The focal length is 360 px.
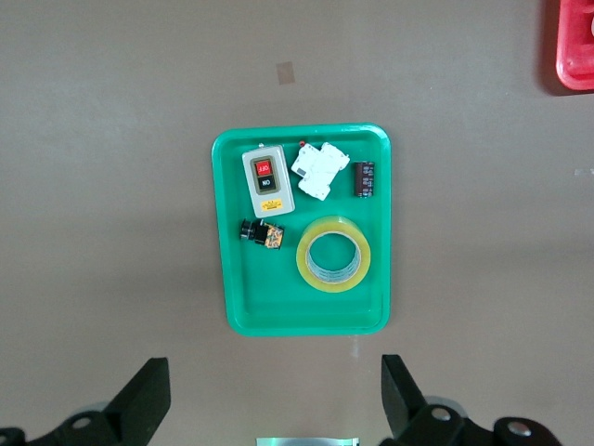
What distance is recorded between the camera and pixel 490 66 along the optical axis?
51.1cm

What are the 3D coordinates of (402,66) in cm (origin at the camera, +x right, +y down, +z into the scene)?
(14.8, -23.2, 51.7)

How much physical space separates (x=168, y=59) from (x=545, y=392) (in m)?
0.832

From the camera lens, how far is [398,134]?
538mm

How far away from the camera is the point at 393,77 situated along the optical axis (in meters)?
0.520

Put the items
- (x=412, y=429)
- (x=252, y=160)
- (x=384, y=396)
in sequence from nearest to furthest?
(x=412, y=429) → (x=384, y=396) → (x=252, y=160)

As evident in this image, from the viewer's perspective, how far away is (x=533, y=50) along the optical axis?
1.654ft

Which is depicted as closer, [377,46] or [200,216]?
[377,46]

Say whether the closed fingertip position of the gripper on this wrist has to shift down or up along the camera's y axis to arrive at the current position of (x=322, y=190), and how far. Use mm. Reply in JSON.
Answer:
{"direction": "up", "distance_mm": 117}

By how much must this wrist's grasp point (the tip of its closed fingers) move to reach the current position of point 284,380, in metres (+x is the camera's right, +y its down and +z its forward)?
(-0.017, 0.213, 0.480)

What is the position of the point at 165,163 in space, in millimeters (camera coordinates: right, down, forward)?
(-211, -101, 564)

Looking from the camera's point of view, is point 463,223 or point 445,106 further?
point 463,223

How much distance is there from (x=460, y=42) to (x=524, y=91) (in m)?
0.118

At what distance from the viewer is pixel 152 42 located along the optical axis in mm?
524

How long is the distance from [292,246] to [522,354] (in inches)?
17.16

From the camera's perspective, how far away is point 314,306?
60.8 cm

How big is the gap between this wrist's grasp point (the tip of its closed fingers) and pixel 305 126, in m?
0.416

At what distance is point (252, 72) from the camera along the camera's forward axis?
0.528 m

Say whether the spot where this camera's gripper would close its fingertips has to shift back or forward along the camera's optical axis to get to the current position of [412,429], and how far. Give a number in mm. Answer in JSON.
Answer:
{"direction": "back", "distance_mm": 67}

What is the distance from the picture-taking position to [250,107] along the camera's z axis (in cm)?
53.9

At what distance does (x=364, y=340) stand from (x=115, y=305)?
1.435 ft

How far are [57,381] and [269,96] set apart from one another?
646 millimetres

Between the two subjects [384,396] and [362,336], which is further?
[362,336]

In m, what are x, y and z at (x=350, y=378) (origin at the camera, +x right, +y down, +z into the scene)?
(0.090, 0.269, 0.638)

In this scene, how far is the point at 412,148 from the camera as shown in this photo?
1.779 ft

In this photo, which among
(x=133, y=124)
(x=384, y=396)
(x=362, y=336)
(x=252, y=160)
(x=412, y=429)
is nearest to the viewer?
(x=412, y=429)

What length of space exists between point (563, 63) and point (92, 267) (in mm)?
790
